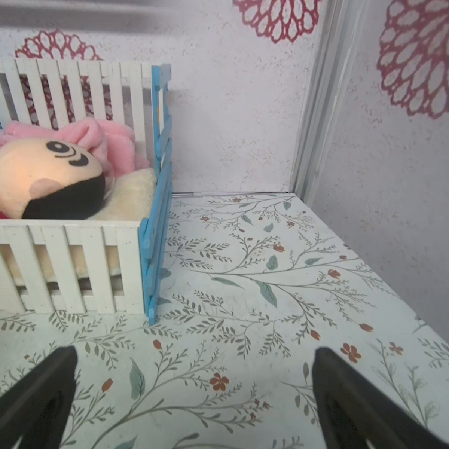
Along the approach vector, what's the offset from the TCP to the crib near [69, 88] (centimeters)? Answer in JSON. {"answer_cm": 38.0}
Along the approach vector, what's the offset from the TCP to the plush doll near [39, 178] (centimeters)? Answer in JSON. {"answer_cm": 16.1}
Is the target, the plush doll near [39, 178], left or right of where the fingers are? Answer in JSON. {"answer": "left"}
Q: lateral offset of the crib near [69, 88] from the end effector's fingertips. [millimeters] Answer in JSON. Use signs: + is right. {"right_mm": -198}
